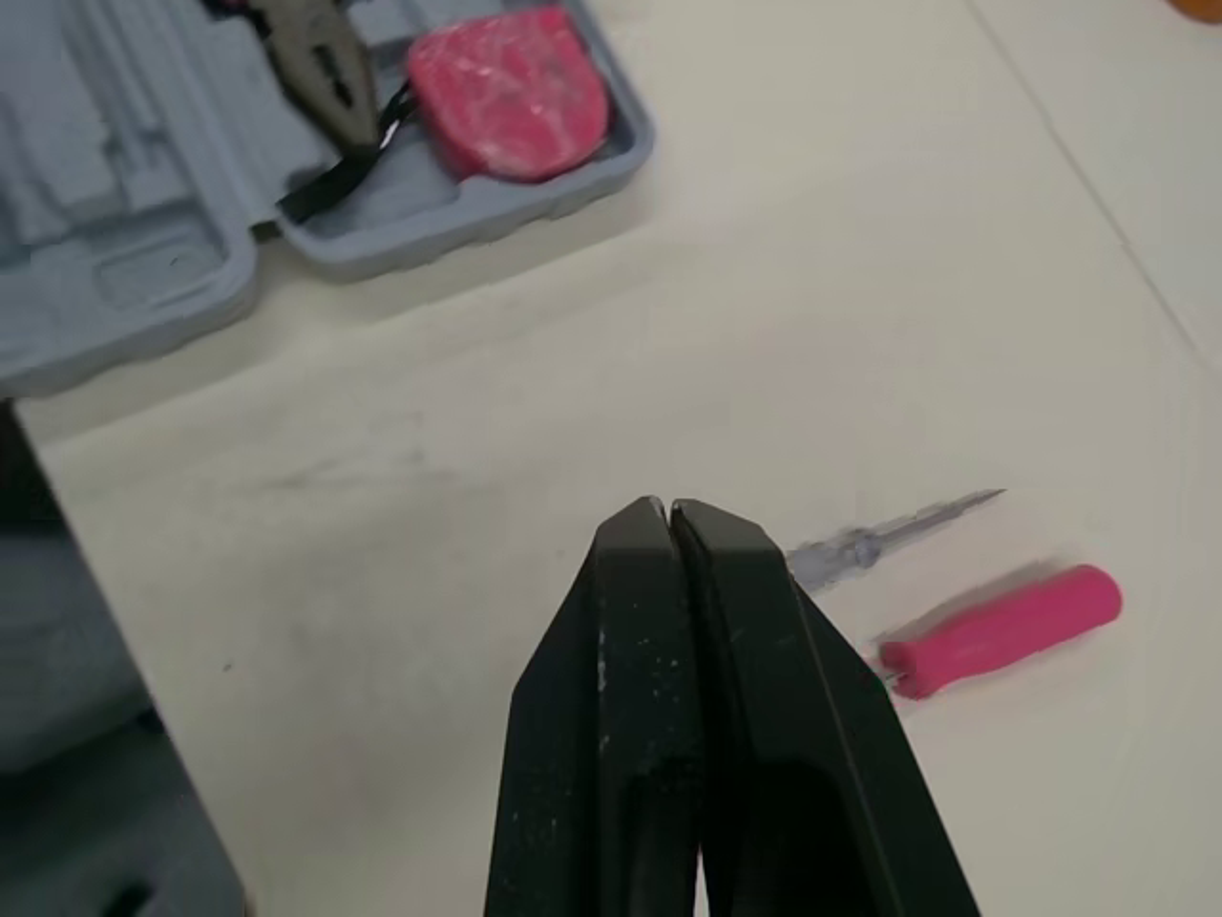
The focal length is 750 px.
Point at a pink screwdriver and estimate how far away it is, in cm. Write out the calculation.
Position in the image: (990, 635)
Edge pixels: (988, 600), (1013, 662)
Size in pixels = √((1013 - 988)² + (662 - 600)²) = 67 px
Physical size ≈ 2.1 cm
Depth = focal length · physical size / size in pixels = 750 · 2.1 / 67 = 23.5 cm
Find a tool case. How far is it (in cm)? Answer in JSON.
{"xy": [155, 142], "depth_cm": 19.8}
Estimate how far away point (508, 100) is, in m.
0.223
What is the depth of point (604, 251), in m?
0.243
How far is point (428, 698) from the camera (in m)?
0.199
